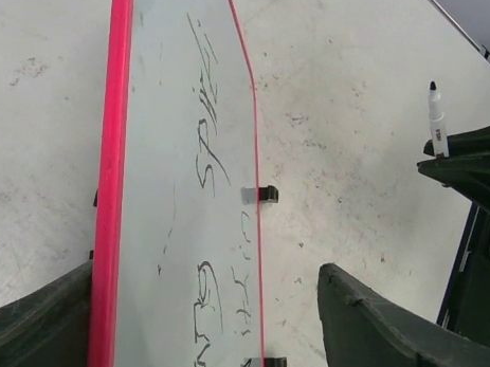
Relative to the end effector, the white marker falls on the right.
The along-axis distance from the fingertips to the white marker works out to 19 cm.
